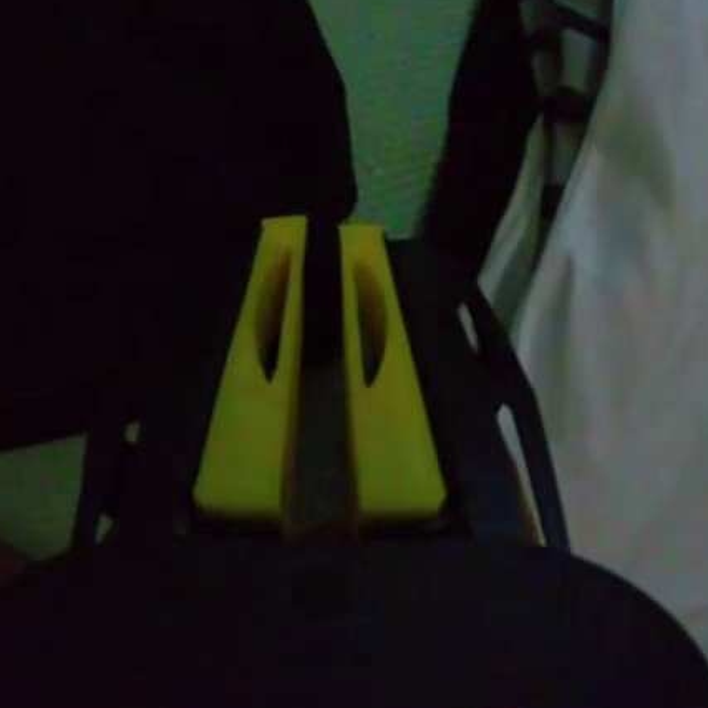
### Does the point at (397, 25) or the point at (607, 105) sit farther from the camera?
It's the point at (397, 25).

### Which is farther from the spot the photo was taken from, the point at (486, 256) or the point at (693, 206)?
The point at (486, 256) is further away.

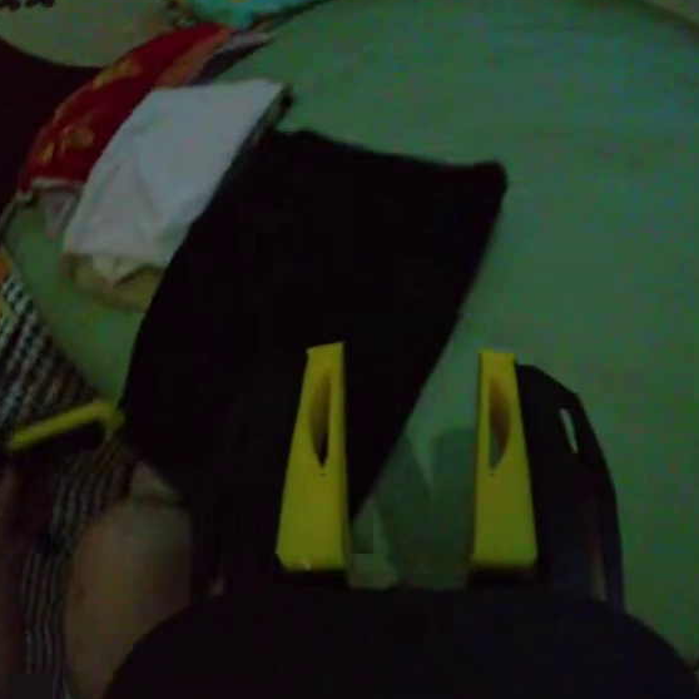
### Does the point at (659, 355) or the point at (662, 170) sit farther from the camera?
It's the point at (662, 170).

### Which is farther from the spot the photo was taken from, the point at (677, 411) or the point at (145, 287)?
The point at (145, 287) is further away.

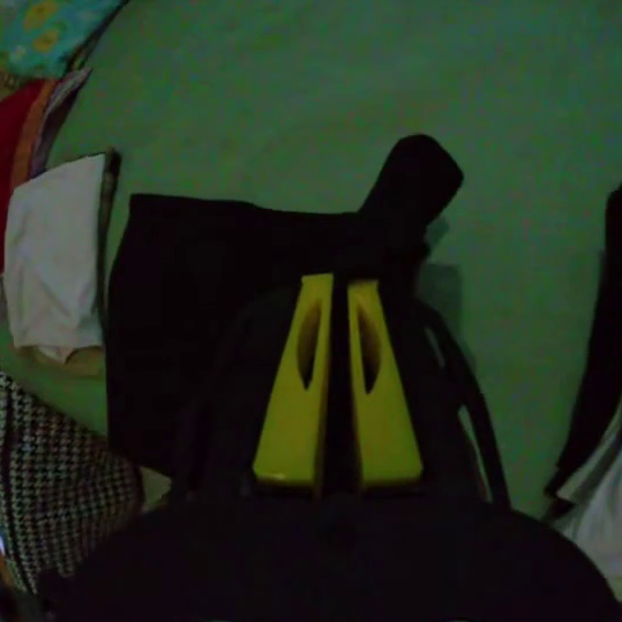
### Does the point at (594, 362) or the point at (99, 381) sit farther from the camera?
It's the point at (99, 381).

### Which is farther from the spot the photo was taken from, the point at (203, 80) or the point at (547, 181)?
The point at (203, 80) is further away.

